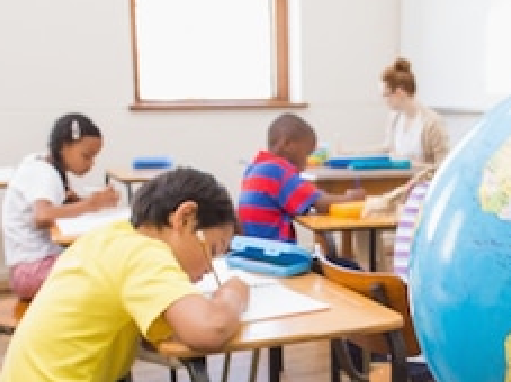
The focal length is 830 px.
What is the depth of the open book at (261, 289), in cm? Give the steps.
Edges: (215, 260), (314, 312)
Actual size ≈ 24.8 cm
Size in the image = √((314 - 215)² + (312 - 260)²) = 112 px
Depth = focal length × actual size / size in the image = 830 × 24.8 / 112 = 183.8 cm
